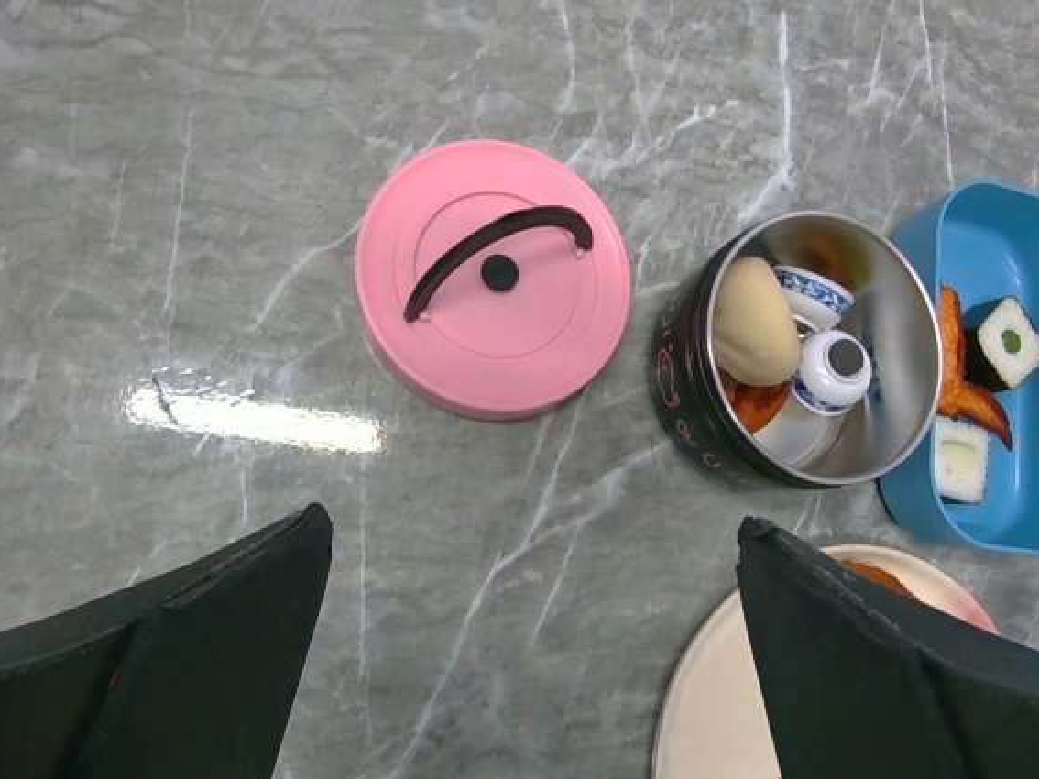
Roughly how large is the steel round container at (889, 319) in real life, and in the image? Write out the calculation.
Real span ≈ 12.7 cm
Opposite edges: (653, 349), (940, 349)
Apparent span = 940 - 653 = 287 px
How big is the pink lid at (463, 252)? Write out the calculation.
Real span ≈ 11.9 cm
Opposite edges: (390, 179), (590, 378)
Apparent span = √((590 - 390)² + (378 - 179)²) = 282 px
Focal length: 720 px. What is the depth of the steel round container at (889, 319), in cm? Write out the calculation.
Depth = focal length × real span / apparent span = 720 × 12.7 / 287 = 31.9 cm
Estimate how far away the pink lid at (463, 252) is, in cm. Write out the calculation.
Depth = focal length × real span / apparent span = 720 × 11.9 / 282 = 30.4 cm
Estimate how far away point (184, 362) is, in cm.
29.0
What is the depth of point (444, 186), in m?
0.306
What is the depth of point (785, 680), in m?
0.117
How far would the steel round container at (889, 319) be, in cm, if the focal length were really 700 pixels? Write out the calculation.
Depth = focal length × real span / apparent span = 700 × 12.7 / 287 = 31.0 cm
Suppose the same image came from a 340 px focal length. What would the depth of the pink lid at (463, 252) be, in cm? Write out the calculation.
Depth = focal length × real span / apparent span = 340 × 11.9 / 282 = 14.3 cm
